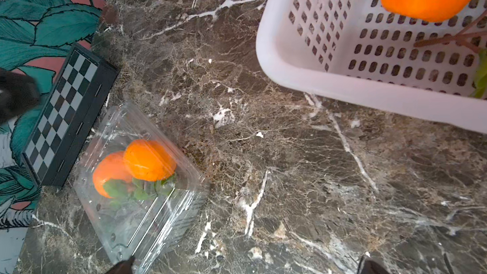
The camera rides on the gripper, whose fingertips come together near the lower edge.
* **the container at pixel x=138, y=187 left-right relation to gripper:** left
